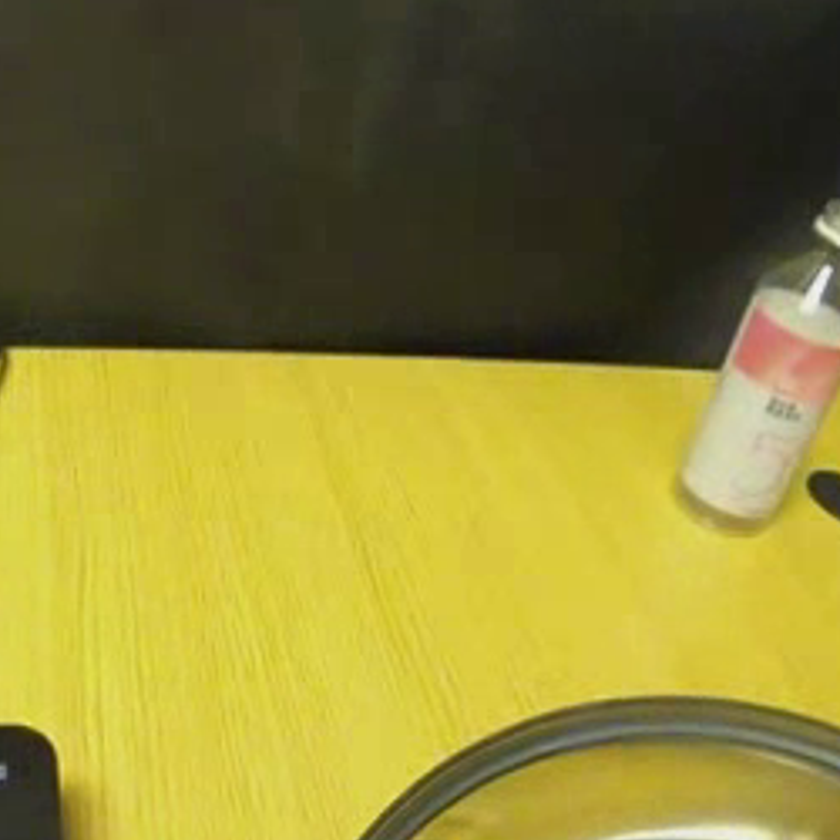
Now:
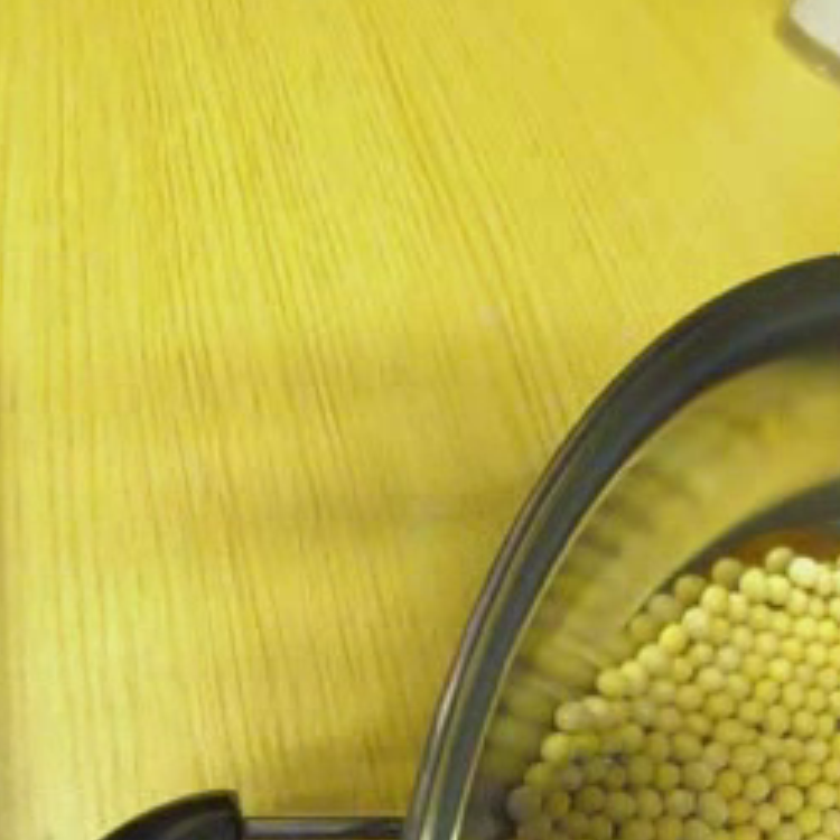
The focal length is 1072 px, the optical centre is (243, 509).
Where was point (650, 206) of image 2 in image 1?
[561, 658]
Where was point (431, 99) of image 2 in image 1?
[400, 585]
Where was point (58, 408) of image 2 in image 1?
[147, 822]
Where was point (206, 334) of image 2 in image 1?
[246, 771]
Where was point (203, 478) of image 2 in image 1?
out of view
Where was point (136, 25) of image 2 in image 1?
[183, 526]
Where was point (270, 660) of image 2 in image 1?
out of view
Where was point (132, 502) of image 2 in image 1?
out of view
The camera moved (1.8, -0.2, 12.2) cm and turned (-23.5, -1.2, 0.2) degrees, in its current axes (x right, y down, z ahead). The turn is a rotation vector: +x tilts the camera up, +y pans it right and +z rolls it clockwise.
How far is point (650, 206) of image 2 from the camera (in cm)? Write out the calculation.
In image 1: (561, 658)
Lens distortion: too large to triangulate
Depth by eye: about 30.1 cm
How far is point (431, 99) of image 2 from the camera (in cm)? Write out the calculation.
In image 1: (400, 585)
Lens distortion: too large to triangulate
Depth by eye: about 31.4 cm
